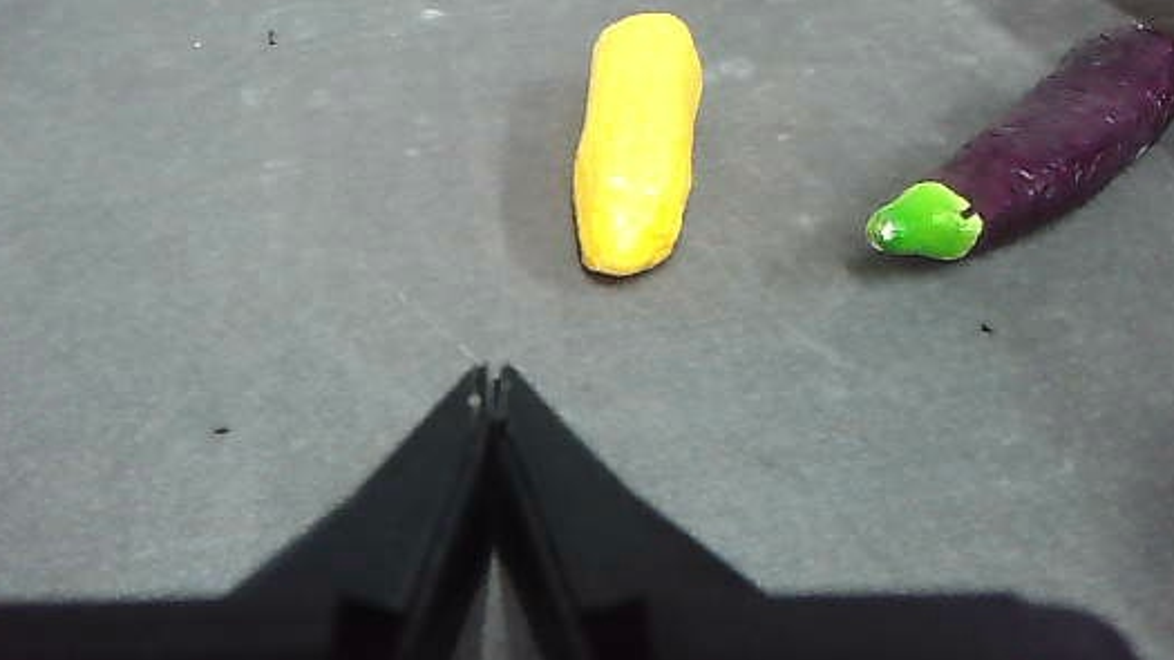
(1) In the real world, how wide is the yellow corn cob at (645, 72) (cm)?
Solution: approximately 3.5cm
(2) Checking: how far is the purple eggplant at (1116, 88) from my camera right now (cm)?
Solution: approximately 33.8cm
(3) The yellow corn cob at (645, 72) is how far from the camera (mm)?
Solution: approximately 351mm
